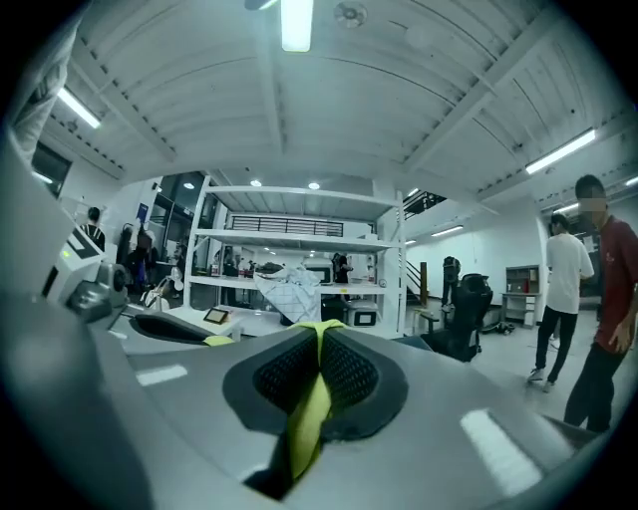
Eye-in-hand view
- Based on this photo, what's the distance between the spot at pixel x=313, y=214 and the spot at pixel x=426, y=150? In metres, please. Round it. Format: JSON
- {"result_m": 1.7}
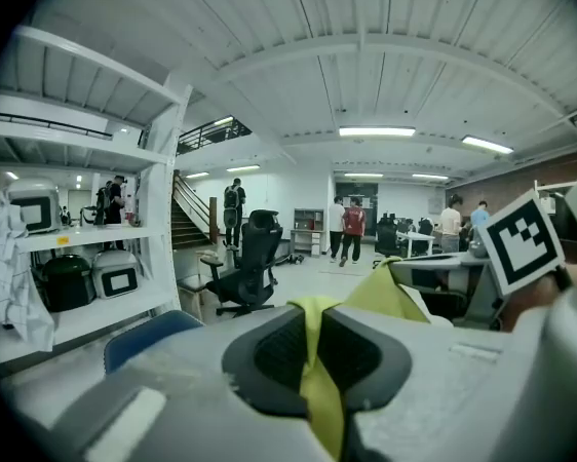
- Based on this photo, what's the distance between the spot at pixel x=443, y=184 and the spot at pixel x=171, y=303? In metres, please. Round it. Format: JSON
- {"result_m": 6.6}
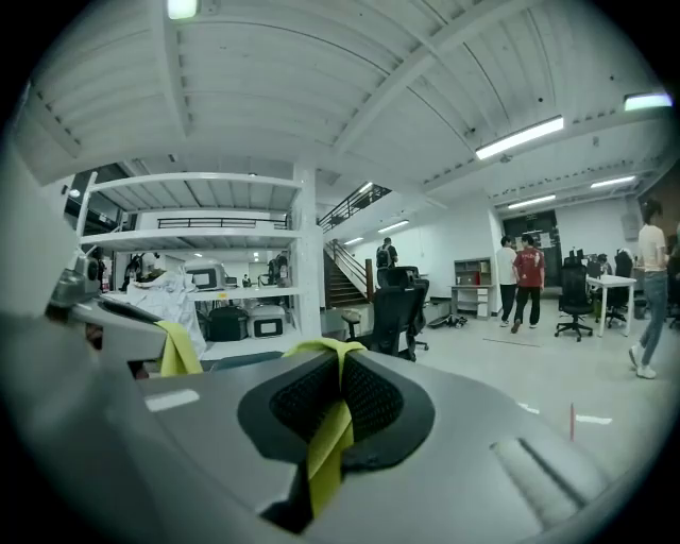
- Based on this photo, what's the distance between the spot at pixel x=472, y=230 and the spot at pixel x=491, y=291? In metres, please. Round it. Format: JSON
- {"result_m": 1.4}
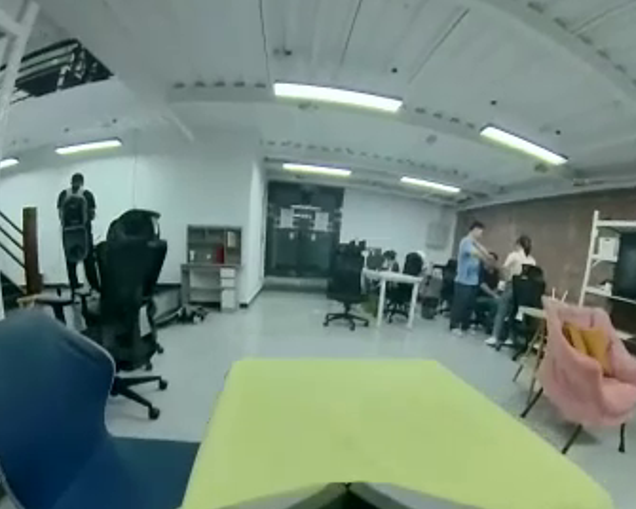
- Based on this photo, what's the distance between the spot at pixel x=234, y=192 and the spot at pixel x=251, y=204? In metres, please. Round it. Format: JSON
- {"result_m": 0.3}
